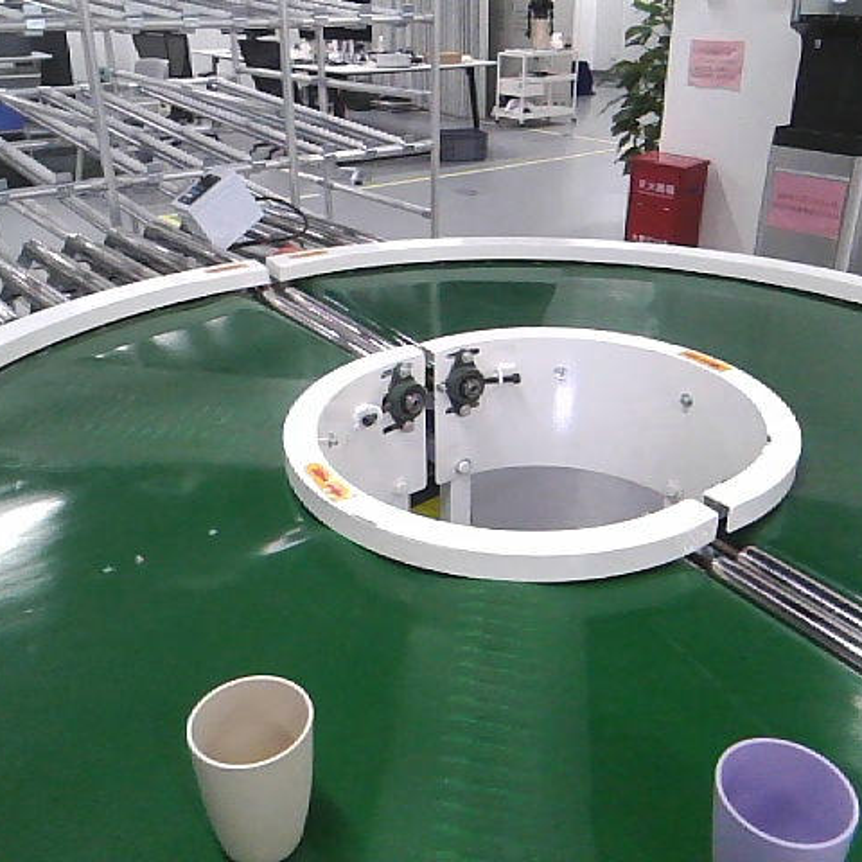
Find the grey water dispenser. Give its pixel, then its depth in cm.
(841, 185), 324.1 cm
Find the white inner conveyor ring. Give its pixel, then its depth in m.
(498, 453), 1.427 m
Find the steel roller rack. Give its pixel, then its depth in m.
(103, 139), 2.304 m
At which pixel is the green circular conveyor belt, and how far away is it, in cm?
(81, 543), 93.3 cm
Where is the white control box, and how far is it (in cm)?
(221, 211), 206.1 cm
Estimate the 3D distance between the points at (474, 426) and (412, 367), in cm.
17.1
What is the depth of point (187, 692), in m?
0.736
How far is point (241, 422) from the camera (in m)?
1.168
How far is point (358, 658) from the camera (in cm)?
76.7
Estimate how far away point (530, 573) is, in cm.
84.1
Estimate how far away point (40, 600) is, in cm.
84.6
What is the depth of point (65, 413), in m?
1.210
